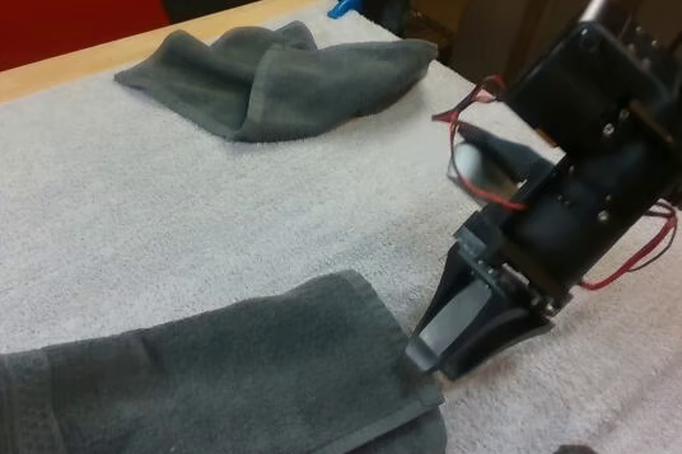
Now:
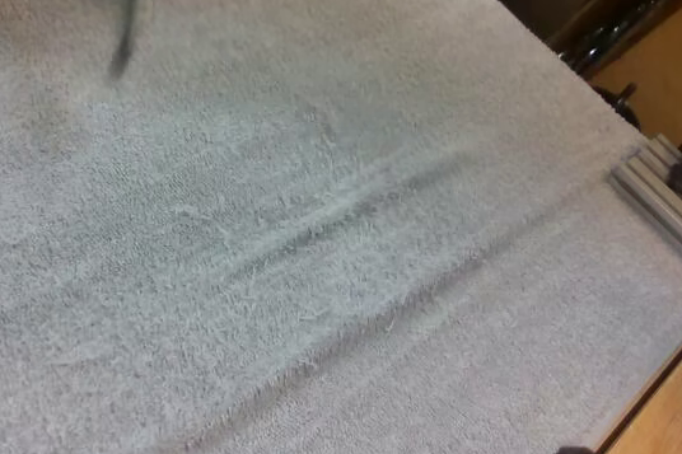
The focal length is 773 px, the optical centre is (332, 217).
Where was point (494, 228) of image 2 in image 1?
[621, 382]
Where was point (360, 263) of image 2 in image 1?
[489, 438]
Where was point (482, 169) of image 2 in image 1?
[597, 321]
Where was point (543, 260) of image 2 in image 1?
[680, 409]
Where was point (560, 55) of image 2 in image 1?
hidden
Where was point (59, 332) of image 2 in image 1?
out of view
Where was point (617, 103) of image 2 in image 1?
out of view
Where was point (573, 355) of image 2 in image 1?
out of view
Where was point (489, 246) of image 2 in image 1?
[619, 401]
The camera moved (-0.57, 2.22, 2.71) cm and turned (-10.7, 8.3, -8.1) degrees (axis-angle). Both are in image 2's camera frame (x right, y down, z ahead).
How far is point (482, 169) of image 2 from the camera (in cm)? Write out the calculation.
Match in image 1: (597, 321)
Lens distortion: small
With the camera's turn undone = (597, 321) rotated by (10.7, -8.3, 8.1) degrees = (469, 202)
Parallax in y = 202 − 169 = 33 px
Pixels from centre = 202 − 217 = -15 px
Depth = (focal length × move down − pixels from centre × move ahead) / parallax = (773 × 2.22 − (-15) × 2.71) / 33 = (1716.06 − (-40.65)) / 33 = 1756.71 / 33 = 53.2 cm
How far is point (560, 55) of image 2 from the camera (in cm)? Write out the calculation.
Match in image 1: hidden, so can't triangulate
Depth ≈ 119.1 cm
